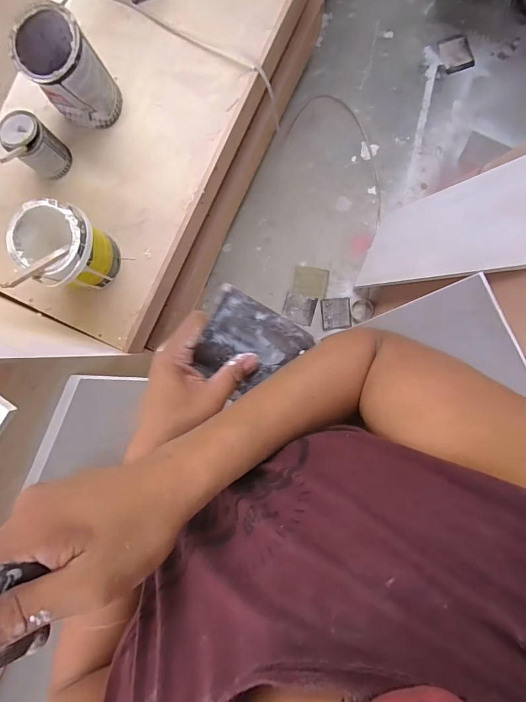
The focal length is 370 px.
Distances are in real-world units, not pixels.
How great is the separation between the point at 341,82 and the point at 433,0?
0.420 m

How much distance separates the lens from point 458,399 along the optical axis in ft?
0.813

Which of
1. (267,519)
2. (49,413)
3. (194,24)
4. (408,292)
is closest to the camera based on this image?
(267,519)

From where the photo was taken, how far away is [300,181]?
1.462 metres

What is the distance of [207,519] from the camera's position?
0.288 metres

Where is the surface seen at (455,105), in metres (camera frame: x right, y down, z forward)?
(0.747, -0.951, 1.446)

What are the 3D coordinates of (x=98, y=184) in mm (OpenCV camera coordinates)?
(-432, -439, 981)

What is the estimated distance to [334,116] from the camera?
1.447 meters

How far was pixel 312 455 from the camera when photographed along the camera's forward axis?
262 mm

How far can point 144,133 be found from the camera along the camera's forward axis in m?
0.994

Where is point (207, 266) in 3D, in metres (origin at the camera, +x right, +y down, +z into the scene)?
(-0.199, -0.303, 1.343)

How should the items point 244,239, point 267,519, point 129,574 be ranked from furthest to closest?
point 244,239 > point 267,519 > point 129,574

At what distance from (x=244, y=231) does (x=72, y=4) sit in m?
0.771

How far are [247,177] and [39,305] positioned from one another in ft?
2.706

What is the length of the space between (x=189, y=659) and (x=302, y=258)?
55.25 inches

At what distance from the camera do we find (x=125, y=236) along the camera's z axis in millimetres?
995

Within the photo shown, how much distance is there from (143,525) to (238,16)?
1.158 meters

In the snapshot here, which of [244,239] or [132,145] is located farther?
[244,239]

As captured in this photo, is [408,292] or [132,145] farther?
[408,292]

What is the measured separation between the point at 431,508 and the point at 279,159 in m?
1.492

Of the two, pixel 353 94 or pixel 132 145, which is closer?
pixel 132 145

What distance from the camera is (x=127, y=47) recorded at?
1.009m

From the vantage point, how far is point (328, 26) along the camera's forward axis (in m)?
1.456
